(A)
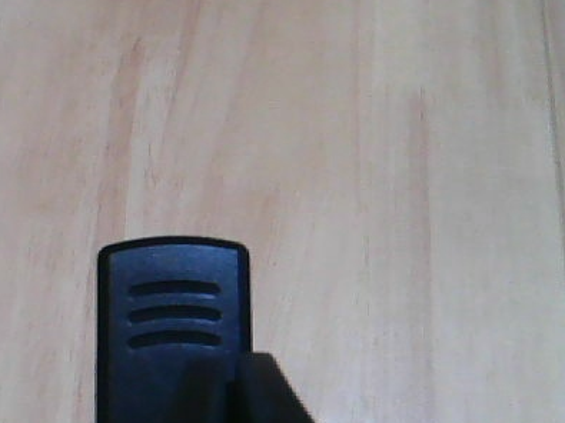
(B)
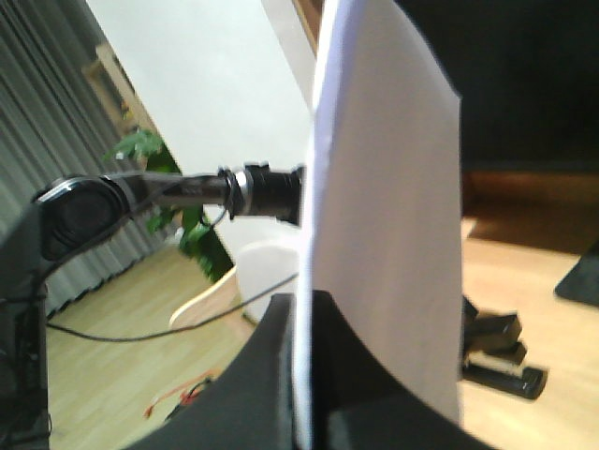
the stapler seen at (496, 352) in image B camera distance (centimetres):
49.7
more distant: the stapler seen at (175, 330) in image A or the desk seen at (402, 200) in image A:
desk
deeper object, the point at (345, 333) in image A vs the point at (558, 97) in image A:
point at (558, 97) in image A
